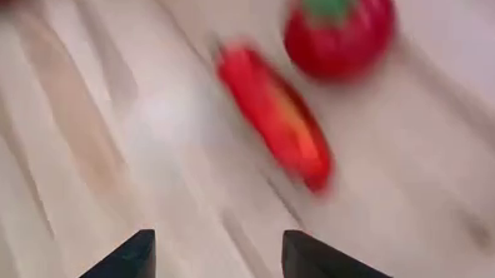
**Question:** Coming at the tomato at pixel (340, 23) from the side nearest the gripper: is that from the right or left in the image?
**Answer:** Left

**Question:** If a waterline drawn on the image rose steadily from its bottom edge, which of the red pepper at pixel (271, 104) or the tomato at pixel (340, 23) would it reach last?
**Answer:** The tomato

